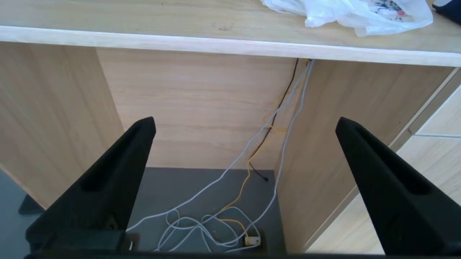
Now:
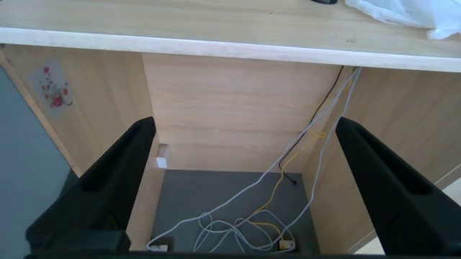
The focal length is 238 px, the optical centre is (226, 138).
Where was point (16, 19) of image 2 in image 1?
out of view
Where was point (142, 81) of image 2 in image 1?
[97, 77]
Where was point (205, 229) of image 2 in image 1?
[171, 226]
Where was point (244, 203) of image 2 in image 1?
[212, 199]
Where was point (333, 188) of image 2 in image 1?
[295, 184]
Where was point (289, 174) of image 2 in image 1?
[260, 171]
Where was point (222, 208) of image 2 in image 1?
[190, 204]
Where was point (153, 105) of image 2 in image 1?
[116, 102]
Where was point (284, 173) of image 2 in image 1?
[255, 170]
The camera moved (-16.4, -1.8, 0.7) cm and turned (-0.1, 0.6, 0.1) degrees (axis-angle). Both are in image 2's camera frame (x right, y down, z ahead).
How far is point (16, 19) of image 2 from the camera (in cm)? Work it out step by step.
Same point in image 1: out of view, so can't triangulate
Estimated depth: about 27.1 cm
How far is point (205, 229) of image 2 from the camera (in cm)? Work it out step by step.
Same point in image 1: (171, 226)
Lens distortion: small
Corrected for the turn = (171, 226) rotated by (0.1, -0.6, -0.1) degrees = (169, 226)
Shift in x = 169 - 205 = -36 px
Pixels from centre = 169 - 226 = -57 px
Depth = (focal length * move right - pixels from centre * move ahead) / shift = (238 * (-16.4) - (-57) * 0.7) / (-36) = (-3903.2 - (-39.9)) / (-36) = -3863.3 / (-36) = 107.3 cm
